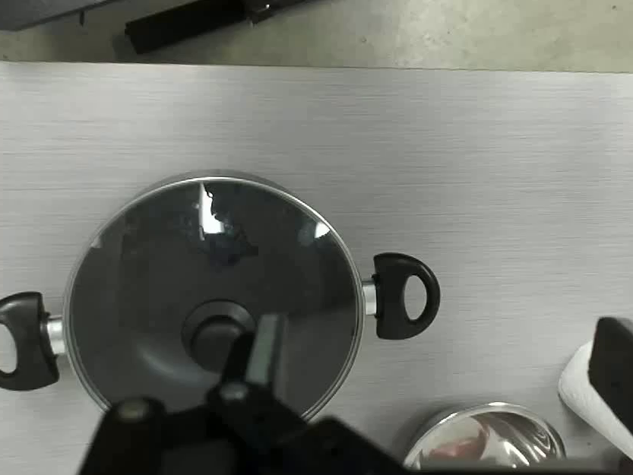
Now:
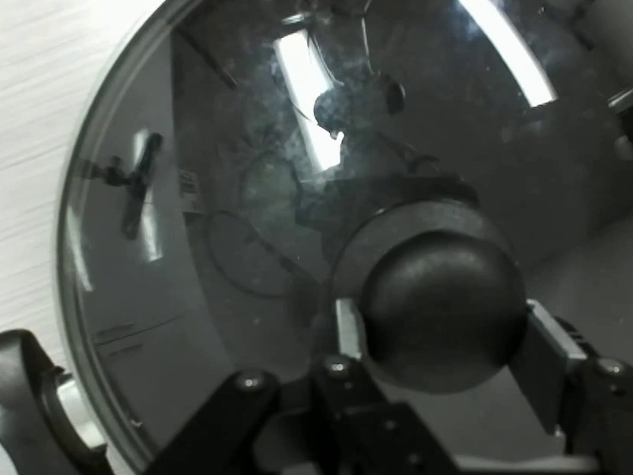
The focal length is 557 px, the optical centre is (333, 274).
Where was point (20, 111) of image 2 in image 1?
[51, 158]
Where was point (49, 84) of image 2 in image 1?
[73, 150]
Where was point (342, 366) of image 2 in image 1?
on the gripper
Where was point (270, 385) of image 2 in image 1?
on the gripper
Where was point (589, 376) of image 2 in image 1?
on the gripper
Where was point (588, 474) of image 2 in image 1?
on the gripper
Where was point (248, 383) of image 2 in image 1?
on the gripper
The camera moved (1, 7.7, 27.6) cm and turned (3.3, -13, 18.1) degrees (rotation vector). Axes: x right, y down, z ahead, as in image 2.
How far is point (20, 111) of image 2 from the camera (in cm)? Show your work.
Same point in image 1: (51, 158)
Lens distortion: small
Corrected for the turn = (51, 158) rotated by (-3.3, 13, -18.1) degrees = (180, 265)
Disparity in x = 180 - 20 = 160 px
Pixels from centre = 180 - 333 = -153 px
Depth = (focal length * move right - pixels from centre * move ahead) / disparity = (557 * 1 - (-153) * 27.6) / 160 = (557 - (-4222.8)) / 160 = 4779.8 / 160 = 29.9 cm
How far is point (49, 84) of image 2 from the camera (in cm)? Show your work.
Same point in image 1: (73, 150)
Lens distortion: small
Corrected for the turn = (73, 150) rotated by (-3.3, 13, -18.1) degrees = (196, 252)
Disparity in y = 252 - 84 = 168 px
Pixels from centre = 252 - 274 = -22 px
Depth = (focal length * move down - pixels from centre * move ahead) / disparity = (557 * 7.7 - (-22) * 27.6) / 168 = (4288.9 - (-607.2)) / 168 = 4896.1 / 168 = 29.1 cm
